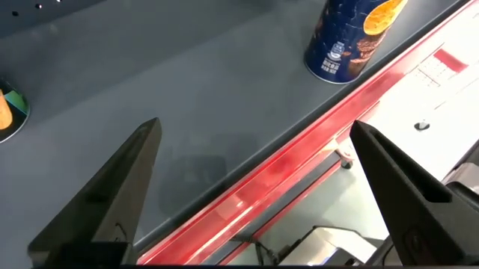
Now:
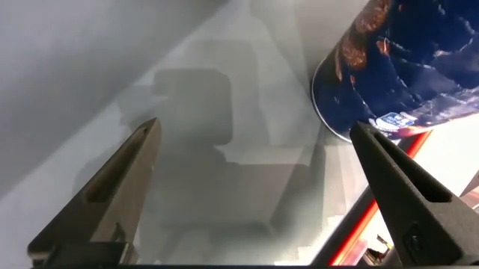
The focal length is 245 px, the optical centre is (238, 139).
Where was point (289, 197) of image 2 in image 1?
[298, 84]
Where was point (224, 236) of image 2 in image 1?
[262, 94]
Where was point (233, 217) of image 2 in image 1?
[268, 88]
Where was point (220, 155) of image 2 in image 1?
[264, 63]
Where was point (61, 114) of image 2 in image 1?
[188, 37]
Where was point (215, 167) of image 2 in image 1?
[261, 67]
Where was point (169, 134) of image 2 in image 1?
[240, 51]
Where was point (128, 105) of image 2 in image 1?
[221, 38]
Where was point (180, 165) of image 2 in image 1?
[244, 64]
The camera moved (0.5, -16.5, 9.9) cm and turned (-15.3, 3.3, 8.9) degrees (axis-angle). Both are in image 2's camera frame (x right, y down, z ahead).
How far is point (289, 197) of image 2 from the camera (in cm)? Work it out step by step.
Match in image 1: (298, 84)
Lens distortion: small
With the camera's turn undone = (298, 84) rotated by (15.3, -3.3, -8.9) degrees = (273, 2)
Disparity in y = 2 - 197 = -195 px
Pixels from centre = 2 - 139 = -137 px
Depth = (focal length * move down - pixels from centre * move ahead) / disparity = (245 * (-16.5) - (-137) * 9.9) / (-195) = (-4042.5 - (-1356.3)) / (-195) = -2686.2 / (-195) = 13.8 cm
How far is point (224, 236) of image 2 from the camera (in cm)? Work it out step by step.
Match in image 1: (262, 94)
Lens distortion: small
With the camera's turn undone = (262, 94) rotated by (15.3, -3.3, -8.9) degrees = (236, 19)
Disparity in y = 19 - 236 = -217 px
Pixels from centre = 19 - 139 = -120 px
Depth = (focal length * move down - pixels from centre * move ahead) / disparity = (245 * (-16.5) - (-120) * 9.9) / (-217) = (-4042.5 - (-1188)) / (-217) = -2854.5 / (-217) = 13.2 cm
